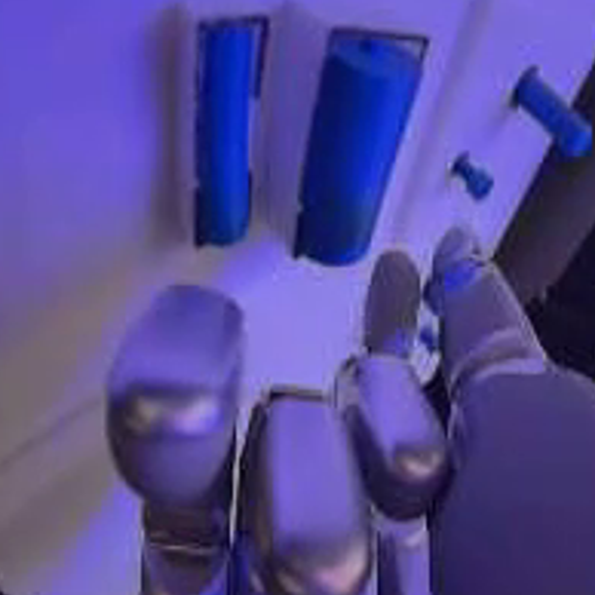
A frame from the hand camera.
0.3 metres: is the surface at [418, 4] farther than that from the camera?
No

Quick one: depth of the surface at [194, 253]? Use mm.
Approximately 147 millimetres.

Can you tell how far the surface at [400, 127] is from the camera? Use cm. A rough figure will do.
About 12 centimetres from the camera.

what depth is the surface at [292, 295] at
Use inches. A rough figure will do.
Estimated at 8 inches.

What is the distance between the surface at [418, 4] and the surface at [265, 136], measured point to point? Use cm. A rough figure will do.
I'd say 7 centimetres.

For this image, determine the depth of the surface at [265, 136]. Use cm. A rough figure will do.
About 12 centimetres from the camera.

